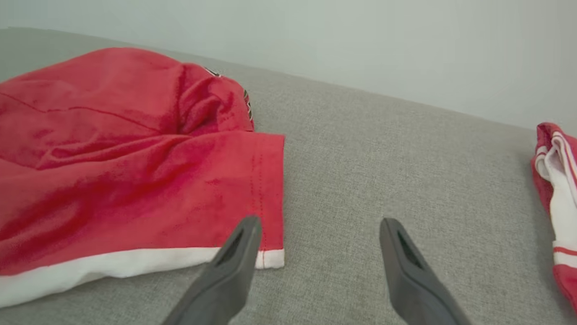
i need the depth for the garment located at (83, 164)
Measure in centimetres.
18.0
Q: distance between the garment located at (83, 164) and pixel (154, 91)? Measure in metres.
0.069
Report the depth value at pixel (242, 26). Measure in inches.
23.7
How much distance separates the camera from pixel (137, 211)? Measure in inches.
7.1
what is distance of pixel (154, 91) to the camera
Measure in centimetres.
22.4
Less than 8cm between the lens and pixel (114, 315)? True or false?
false
